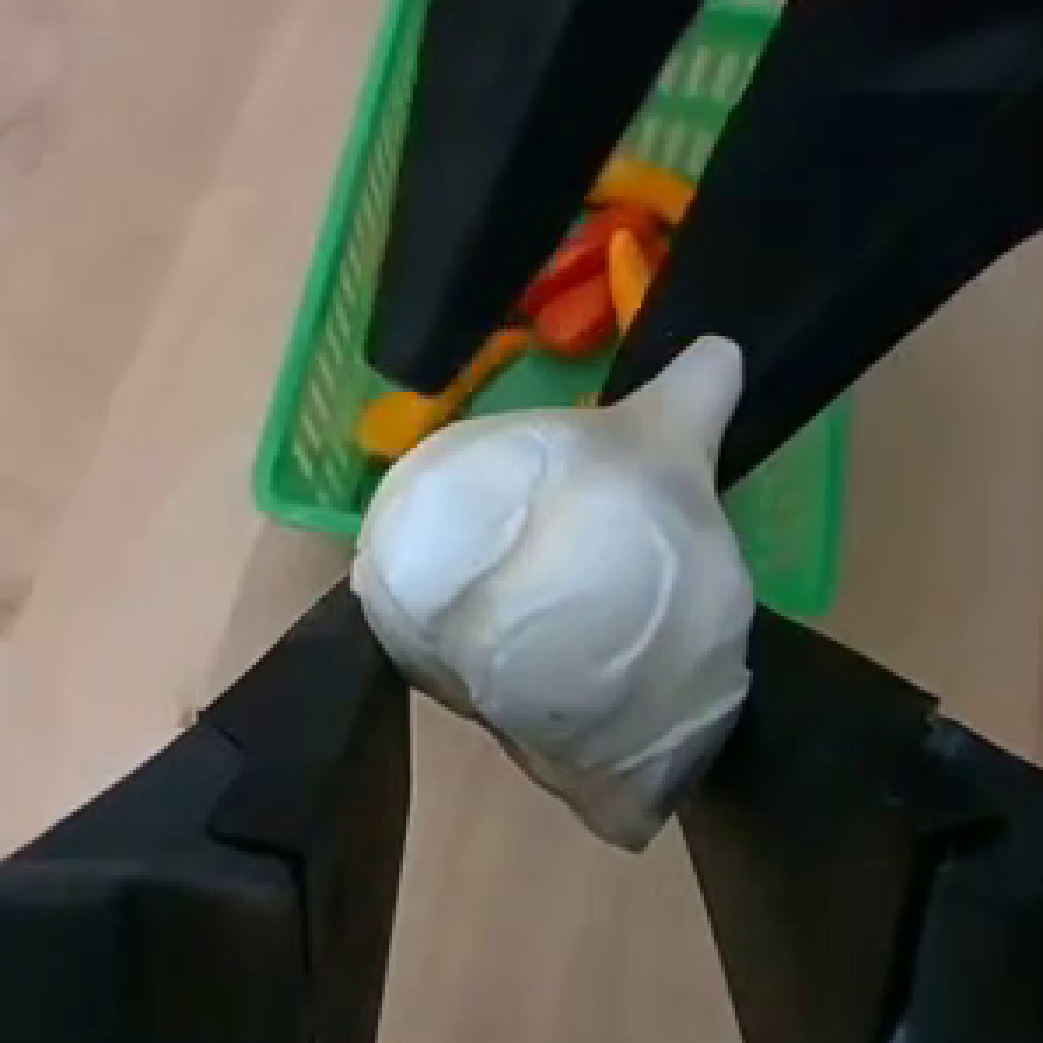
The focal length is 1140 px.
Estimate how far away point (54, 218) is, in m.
0.31
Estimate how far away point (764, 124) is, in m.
0.11
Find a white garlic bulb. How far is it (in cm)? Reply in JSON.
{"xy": [551, 579], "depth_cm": 7.6}
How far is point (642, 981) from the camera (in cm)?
23.6
